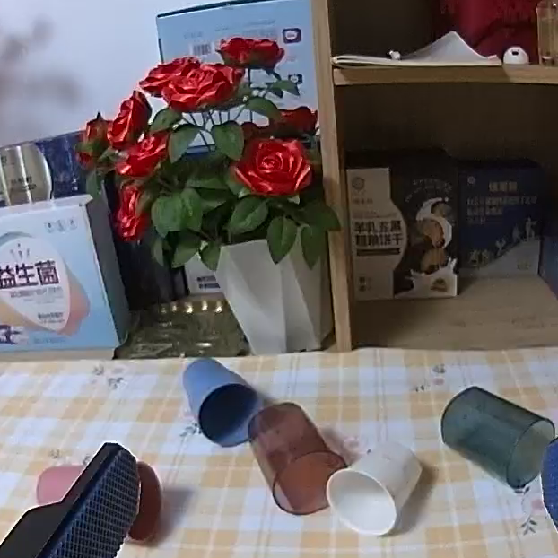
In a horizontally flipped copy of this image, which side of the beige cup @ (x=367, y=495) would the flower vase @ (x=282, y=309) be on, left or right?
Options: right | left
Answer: right
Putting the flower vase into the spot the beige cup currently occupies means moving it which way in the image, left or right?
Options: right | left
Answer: right
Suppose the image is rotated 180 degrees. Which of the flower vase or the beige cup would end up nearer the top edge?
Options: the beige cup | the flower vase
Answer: the beige cup
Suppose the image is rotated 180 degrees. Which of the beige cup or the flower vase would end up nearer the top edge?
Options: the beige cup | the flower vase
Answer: the beige cup
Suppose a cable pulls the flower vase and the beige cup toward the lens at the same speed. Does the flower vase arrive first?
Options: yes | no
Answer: no
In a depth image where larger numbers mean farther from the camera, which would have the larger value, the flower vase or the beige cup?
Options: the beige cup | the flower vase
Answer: the flower vase
